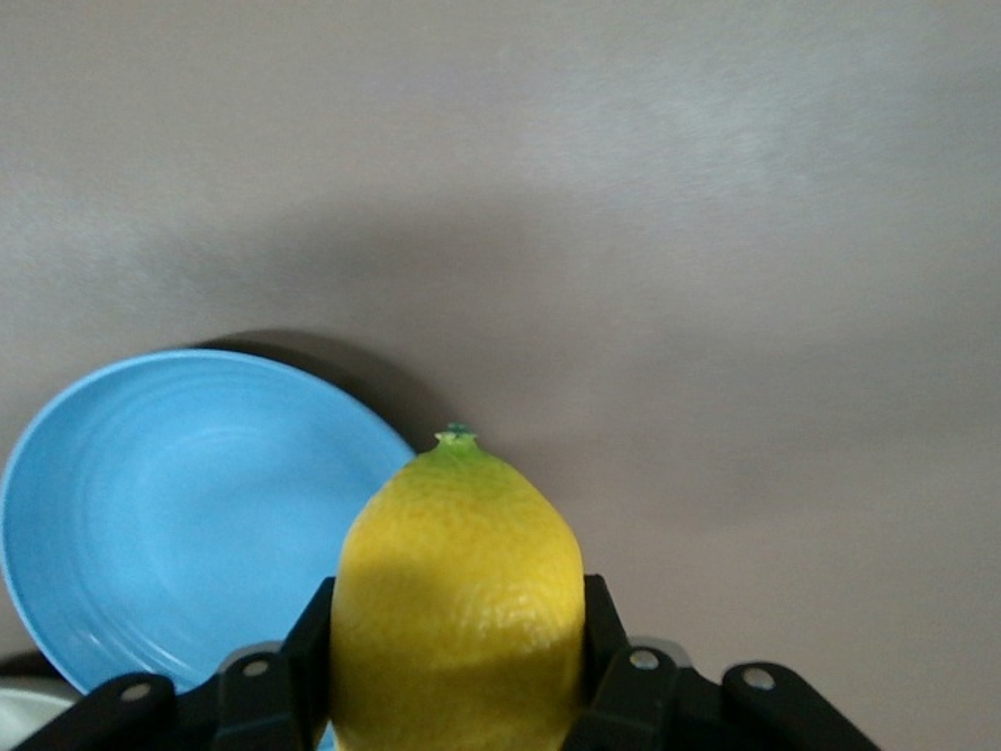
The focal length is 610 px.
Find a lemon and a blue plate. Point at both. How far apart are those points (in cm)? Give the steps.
Lemon: at (457, 610), depth ≈ 11.3 cm
Blue plate: at (185, 492), depth ≈ 25.4 cm
Gap in the image plane ≈ 12.6 cm
Depth gap = 25.4 − 11.3 = 14.1 cm
Total distance = √(gap in the image plane² + depth gap²) = √(12.6² + 14.1²) = 18.9 cm
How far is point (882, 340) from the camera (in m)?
0.231
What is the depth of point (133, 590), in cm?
26.7
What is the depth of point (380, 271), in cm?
23.4
